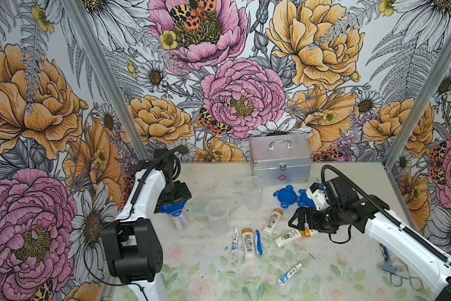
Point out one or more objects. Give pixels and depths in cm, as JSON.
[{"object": "toothpaste tube front", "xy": [284, 278], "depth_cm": 87.1}]
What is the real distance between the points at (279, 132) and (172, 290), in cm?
76.3
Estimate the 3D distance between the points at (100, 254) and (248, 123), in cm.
76.3
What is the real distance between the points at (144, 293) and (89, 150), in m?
0.556
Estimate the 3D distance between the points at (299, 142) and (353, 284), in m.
0.600
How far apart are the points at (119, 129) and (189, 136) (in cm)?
28.2
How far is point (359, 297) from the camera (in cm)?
84.4
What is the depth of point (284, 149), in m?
1.086
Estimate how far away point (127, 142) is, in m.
1.105
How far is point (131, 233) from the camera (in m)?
0.528
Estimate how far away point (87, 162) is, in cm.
83.7
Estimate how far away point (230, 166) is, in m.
1.260
